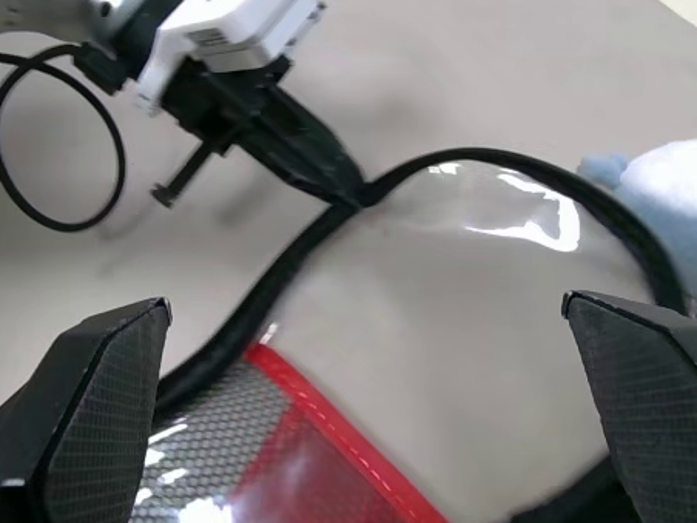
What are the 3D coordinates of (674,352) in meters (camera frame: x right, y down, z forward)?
(0.040, 0.011, 0.078)

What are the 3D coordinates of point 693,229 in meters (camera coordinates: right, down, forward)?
(0.143, -0.013, 0.263)

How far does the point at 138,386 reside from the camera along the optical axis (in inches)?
3.37

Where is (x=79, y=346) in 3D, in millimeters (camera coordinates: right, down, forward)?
(-34, 11, 74)

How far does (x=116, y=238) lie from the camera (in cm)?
31.1

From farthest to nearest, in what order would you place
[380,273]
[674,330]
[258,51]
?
[380,273] → [258,51] → [674,330]

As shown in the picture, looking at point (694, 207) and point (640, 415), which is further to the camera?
point (694, 207)

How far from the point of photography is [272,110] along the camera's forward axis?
263 mm

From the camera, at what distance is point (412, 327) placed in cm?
27.1

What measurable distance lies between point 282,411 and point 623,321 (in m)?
0.178

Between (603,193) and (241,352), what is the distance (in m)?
0.181

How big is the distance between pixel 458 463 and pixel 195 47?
0.608ft

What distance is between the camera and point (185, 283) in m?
0.291

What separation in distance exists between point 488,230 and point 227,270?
5.07 inches

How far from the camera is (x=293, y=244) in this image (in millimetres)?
300

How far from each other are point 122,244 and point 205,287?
0.189 ft

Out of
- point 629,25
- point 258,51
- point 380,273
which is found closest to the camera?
point 258,51

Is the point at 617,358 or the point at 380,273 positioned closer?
the point at 617,358

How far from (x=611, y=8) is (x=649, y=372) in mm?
453

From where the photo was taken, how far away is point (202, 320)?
0.275m

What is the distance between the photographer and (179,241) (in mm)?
309

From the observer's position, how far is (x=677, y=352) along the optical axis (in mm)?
78

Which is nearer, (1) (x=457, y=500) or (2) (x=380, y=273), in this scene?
(1) (x=457, y=500)
